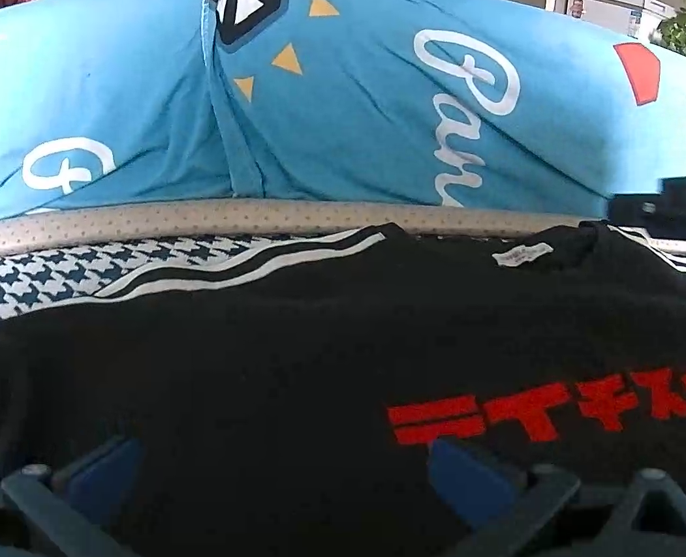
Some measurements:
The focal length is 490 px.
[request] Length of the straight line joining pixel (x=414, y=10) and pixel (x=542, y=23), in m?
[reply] I get 0.108 meters.
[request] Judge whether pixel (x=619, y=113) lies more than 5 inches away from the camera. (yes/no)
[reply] yes
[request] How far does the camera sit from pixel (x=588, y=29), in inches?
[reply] Roughly 13.1 inches from the viewpoint.
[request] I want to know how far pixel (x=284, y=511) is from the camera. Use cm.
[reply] It's about 15.6 centimeters away.
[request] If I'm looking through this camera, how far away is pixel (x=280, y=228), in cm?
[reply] I'd say 31.1 centimeters.
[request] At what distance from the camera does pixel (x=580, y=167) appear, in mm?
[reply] Roughly 355 millimeters from the viewpoint.
